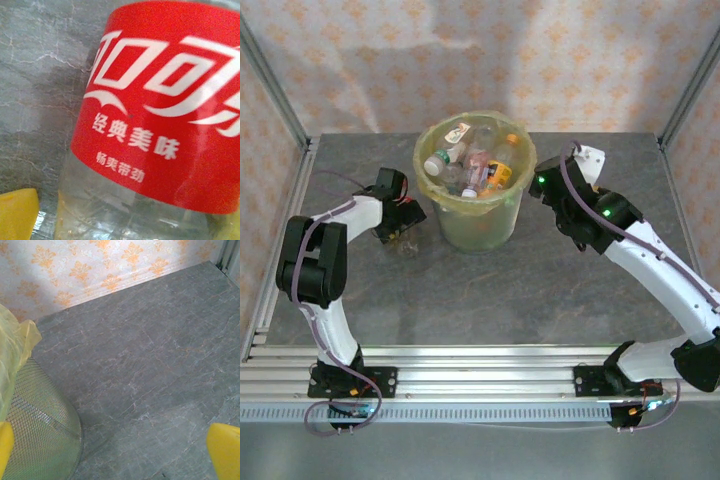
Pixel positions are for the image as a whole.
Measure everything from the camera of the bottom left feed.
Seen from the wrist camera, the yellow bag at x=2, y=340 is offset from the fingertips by 84 millimeters left.
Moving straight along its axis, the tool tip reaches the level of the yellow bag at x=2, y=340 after 74 millimeters.
